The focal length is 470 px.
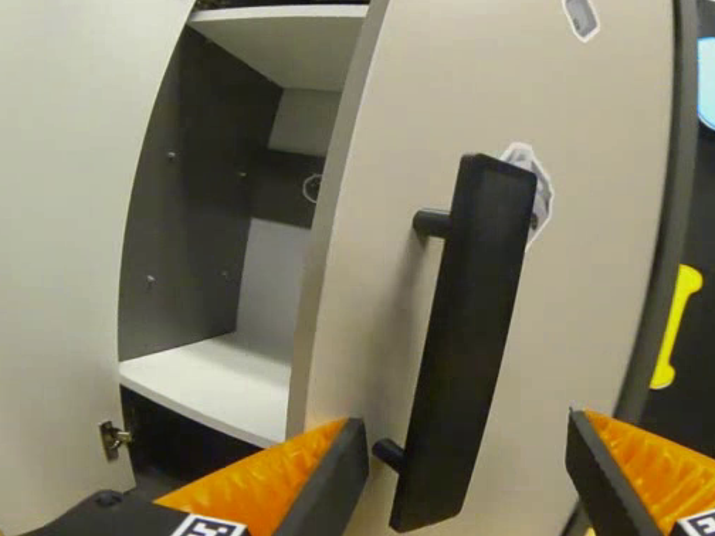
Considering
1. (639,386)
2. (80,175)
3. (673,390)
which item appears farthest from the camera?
(673,390)

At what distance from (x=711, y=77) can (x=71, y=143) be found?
1.194m

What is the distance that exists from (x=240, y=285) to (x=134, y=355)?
243 millimetres

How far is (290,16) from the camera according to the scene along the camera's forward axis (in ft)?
1.252

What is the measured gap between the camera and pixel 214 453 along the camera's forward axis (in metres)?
0.605

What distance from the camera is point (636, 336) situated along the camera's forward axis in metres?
0.291

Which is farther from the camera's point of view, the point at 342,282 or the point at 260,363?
the point at 260,363

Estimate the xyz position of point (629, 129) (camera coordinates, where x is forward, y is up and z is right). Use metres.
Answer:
(0.231, 0.096, 0.166)

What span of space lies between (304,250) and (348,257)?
54.6 cm

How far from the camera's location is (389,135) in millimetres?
141

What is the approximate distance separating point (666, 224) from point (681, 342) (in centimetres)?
73.3

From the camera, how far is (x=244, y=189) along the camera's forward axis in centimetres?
65.9

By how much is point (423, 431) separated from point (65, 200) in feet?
1.267

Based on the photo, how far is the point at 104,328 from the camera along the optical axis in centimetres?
43.5

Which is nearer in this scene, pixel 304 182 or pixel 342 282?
pixel 342 282

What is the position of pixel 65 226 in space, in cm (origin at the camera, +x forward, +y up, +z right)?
(36.5, 3.3, -28.0)

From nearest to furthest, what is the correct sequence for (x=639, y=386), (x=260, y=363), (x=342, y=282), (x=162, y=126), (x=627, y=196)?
(x=342, y=282) → (x=627, y=196) → (x=639, y=386) → (x=162, y=126) → (x=260, y=363)

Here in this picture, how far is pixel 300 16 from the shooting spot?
0.379 meters

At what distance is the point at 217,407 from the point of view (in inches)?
17.80

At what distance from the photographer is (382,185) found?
14.5cm

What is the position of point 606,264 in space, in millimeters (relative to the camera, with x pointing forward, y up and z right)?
(242, 0, 147)

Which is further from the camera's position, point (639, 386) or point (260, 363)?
point (260, 363)

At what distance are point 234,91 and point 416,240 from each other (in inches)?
20.42
